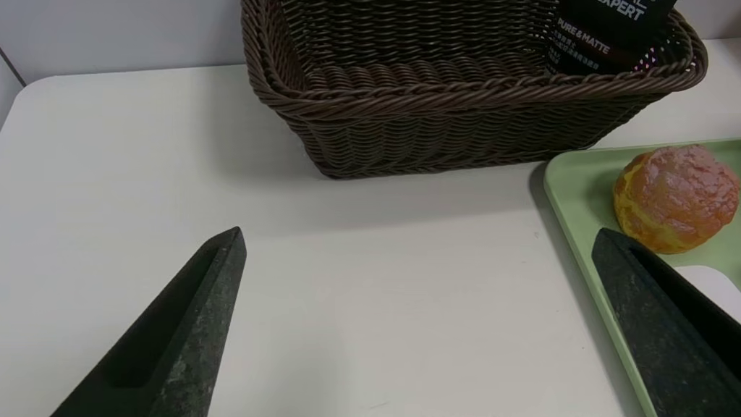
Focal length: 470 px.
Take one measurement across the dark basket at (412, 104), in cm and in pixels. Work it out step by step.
True size ≈ 26.7 cm
Edges: (252, 87), (690, 87)
Size in the image = 690 - 252 = 438 px
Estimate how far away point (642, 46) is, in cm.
28.9
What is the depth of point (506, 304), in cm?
30.2
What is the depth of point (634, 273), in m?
0.101
